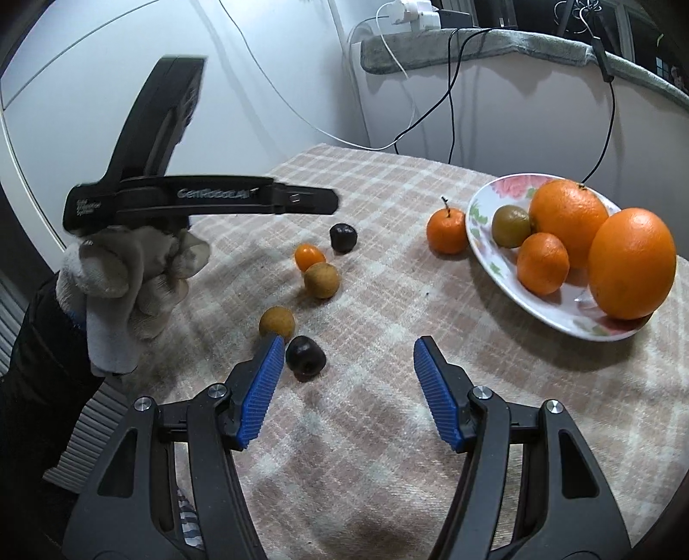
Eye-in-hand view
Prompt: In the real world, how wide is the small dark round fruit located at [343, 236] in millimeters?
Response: About 23 mm

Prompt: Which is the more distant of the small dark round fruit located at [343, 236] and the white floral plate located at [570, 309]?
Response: The small dark round fruit

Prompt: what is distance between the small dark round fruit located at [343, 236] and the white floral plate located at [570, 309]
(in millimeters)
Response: About 188 mm

